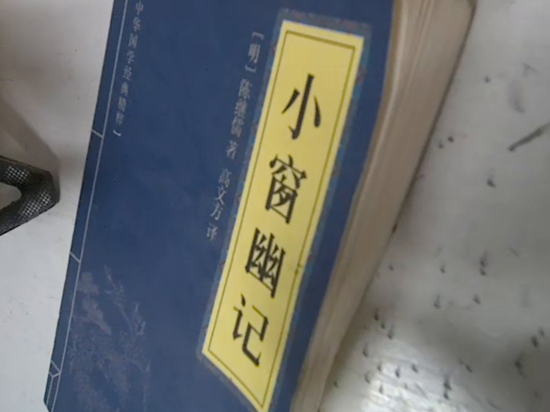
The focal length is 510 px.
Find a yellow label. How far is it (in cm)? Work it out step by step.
Position in the image: (314, 67)
Opposite edges: (236, 386), (325, 29)
Span in pixels = sqrt((325 - 236)^2 + (386 - 29)^2) = 368 px
Actual span: about 9.0 cm
Distance = focal length * actual span / span in pixels = 510 * 9.0 / 368 = 12.5 cm
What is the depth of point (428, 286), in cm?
12.1
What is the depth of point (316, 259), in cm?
11.9
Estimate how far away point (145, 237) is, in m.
0.169
